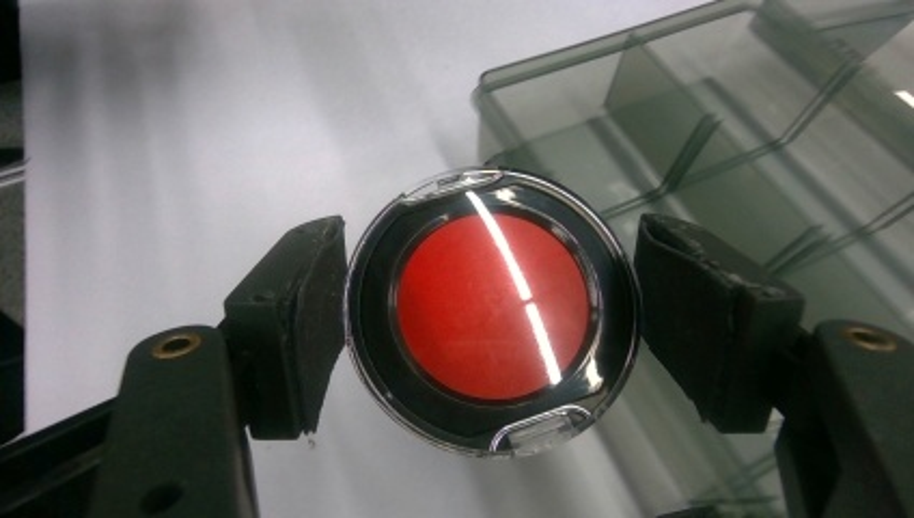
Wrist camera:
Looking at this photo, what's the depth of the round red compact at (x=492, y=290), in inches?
It's 3.5 inches away.
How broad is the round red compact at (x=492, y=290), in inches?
Around 2.1 inches, I'd say.
